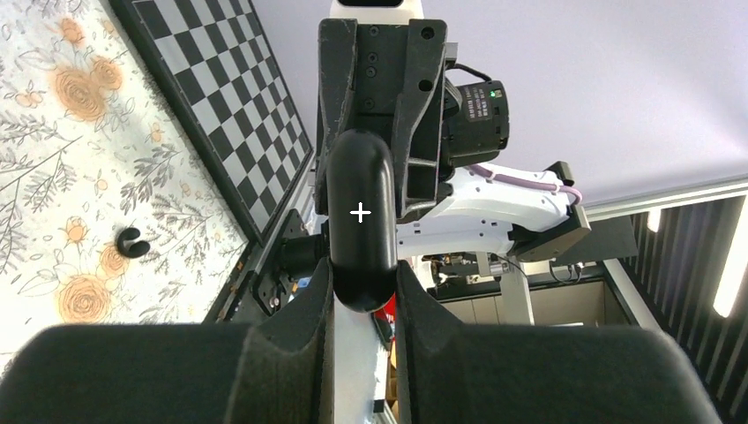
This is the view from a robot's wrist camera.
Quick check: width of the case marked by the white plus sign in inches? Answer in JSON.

{"result_in": 0.9}

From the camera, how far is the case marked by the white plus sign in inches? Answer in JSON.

{"result_in": 5.0}

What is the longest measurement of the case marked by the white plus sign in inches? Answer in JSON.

{"result_in": 2.5}

